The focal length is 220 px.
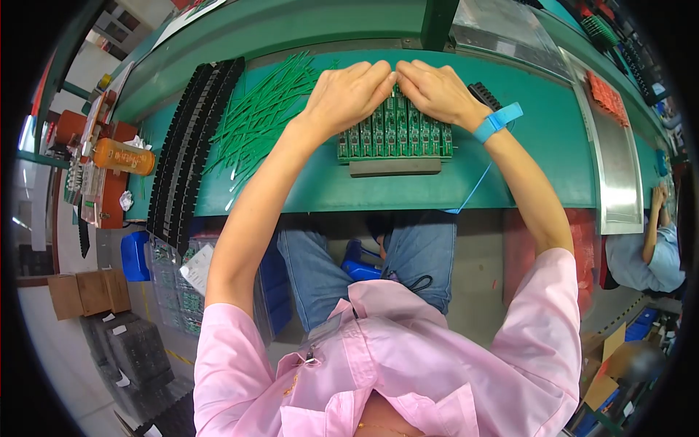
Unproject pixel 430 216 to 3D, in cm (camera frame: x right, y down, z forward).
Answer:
(19.0, -0.8, 52.4)

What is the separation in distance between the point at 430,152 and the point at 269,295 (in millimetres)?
718

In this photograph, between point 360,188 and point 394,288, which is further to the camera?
point 394,288

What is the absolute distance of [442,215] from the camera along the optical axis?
0.52 metres

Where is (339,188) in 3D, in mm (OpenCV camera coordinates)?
(-21, -47, 336)

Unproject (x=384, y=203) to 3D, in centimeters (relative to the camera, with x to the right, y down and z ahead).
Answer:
(4.7, -2.4, 32.9)

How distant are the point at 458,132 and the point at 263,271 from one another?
71.6cm

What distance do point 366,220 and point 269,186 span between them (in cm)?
86.1

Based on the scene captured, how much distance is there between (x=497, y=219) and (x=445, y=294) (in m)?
0.68

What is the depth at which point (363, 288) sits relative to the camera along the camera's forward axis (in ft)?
1.59

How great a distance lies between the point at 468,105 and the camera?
0.23 m

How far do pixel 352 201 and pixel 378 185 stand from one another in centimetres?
4.6

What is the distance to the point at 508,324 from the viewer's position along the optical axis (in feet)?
0.65

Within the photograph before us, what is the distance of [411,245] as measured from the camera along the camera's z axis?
0.54 metres

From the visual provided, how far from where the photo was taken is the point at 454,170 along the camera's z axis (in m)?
0.32

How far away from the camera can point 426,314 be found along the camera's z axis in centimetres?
41.1

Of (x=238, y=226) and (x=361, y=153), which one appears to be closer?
(x=238, y=226)

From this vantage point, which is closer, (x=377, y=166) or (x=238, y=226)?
(x=238, y=226)

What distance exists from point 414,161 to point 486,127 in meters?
0.11

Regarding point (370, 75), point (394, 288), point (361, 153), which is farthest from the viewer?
point (394, 288)

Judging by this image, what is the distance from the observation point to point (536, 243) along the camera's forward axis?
23.6 cm

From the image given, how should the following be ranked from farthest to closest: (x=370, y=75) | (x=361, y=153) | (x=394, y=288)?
(x=394, y=288), (x=361, y=153), (x=370, y=75)

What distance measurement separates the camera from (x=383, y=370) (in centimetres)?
22.2
